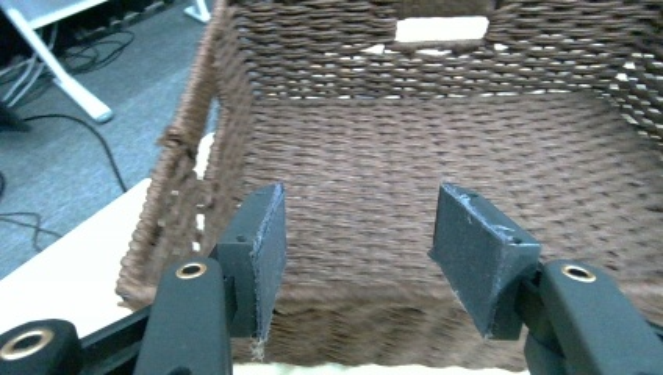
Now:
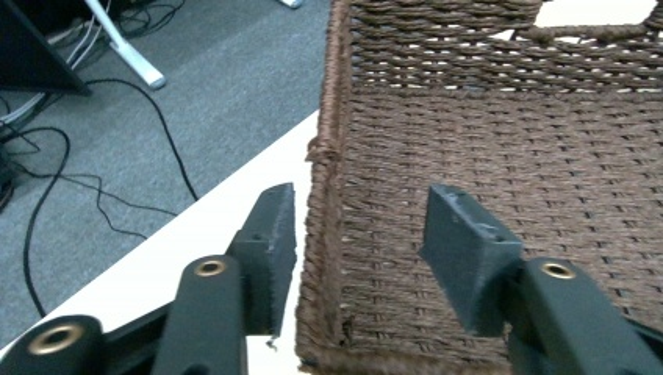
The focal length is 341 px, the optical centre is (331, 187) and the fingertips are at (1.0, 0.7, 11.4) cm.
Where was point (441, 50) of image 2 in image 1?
[326, 64]
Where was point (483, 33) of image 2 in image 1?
[357, 48]
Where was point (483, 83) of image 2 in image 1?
[371, 92]
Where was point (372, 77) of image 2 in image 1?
[273, 91]
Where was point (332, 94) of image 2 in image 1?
[191, 93]
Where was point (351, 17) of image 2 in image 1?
[239, 37]
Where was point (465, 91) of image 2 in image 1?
[356, 100]
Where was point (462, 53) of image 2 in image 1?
[344, 66]
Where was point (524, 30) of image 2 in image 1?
[389, 44]
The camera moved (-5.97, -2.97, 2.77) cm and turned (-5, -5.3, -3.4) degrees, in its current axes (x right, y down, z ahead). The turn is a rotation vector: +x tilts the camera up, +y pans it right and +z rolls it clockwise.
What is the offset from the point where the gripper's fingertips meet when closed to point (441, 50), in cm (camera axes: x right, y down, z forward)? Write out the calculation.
Same point in image 1: (326, 64)
Lens distortion: small
Corrected for the turn = (326, 64) rotated by (5, 5.3, 3.4) degrees = (367, 29)
Disparity in x = 367 - 441 = -74 px
Pixels from centre = 367 - 331 = 36 px
Depth = (focal length * move right - pixels from centre * move ahead) / disparity = (341 * (-5.97) - 36 * 2.77) / (-74) = (-2035.77 - 99.72) / (-74) = -2135.49 / (-74) = 28.9 cm
Right of the camera = (x - centre x) * depth / focal length = (441 - 331) * 28.9 / 341 = 9.3 cm
Down from the camera = (y - centre y) * depth / focal length = (50 - 187) * 28.9 / 341 = -11.6 cm
From the fingertips = (right, down, depth) - fingertips = (9.3, -11.6, 28.9) - (1.0, 0.7, 11.4) = (8.3, -12.3, 17.5) cm
Would closing now pinch that exact spot? no
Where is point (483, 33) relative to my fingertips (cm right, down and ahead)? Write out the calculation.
Same point in image 1: (357, 48)
Lens distortion: small
Corrected for the turn = (357, 48) rotated by (5, 5.3, 3.4) degrees = (400, 13)
Disparity in x = 400 - 483 = -83 px
Pixels from centre = 400 - 331 = 69 px
Depth = (focal length * move right - pixels from centre * move ahead) / disparity = (341 * (-5.97) - 69 * 2.77) / (-83) = (-2035.77 - 191.13) / (-83) = -2226.9 / (-83) = 26.8 cm
Right of the camera ≈ 12.1 cm
Down from the camera ≈ -12.3 cm
From the fingertips = (right, down, depth) - fingertips = (12.1, -12.3, 26.8) - (1.0, 0.7, 11.4) = (11.1, -13.0, 15.4) cm
Would closing now pinch that exact spot? no
